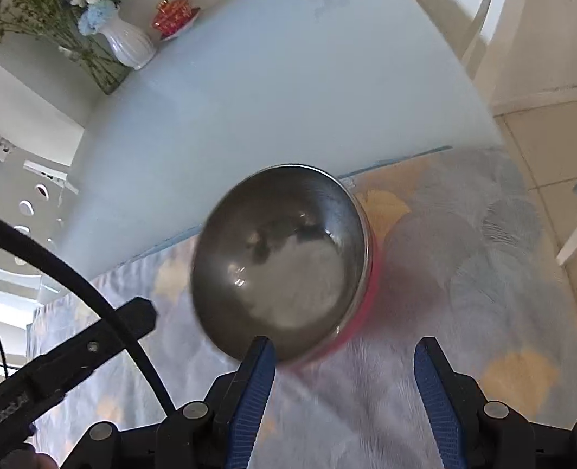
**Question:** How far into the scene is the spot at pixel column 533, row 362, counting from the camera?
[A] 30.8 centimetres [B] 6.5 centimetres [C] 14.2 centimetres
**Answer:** C

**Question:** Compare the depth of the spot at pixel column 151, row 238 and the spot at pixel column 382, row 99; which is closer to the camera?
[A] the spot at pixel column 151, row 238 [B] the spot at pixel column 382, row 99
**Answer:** B

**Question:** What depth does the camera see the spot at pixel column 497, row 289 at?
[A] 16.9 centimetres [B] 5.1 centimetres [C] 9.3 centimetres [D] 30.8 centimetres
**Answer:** A

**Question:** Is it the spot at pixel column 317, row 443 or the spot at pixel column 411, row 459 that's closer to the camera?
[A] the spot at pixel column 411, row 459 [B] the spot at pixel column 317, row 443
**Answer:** A

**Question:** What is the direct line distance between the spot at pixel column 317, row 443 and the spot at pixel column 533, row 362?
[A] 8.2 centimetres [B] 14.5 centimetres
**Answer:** B

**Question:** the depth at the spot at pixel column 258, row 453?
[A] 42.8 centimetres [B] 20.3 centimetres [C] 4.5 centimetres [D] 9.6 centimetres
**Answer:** B

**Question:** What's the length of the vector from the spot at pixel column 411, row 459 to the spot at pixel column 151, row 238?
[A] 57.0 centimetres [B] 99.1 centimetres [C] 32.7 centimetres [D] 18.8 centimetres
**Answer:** C

